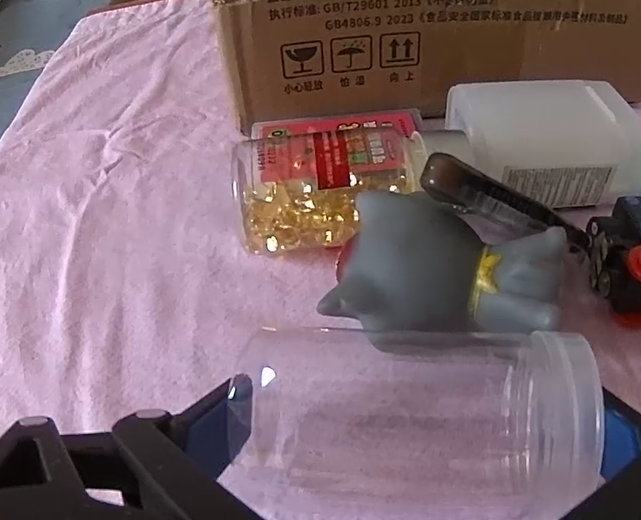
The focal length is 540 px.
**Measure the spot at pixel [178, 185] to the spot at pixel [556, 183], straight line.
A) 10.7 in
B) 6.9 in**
B

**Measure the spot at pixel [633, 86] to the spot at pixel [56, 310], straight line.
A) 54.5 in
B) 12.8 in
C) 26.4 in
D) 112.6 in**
B

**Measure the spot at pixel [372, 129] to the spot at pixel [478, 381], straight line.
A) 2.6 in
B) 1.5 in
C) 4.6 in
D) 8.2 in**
C

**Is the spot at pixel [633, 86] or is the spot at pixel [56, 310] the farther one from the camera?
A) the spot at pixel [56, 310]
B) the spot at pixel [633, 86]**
B

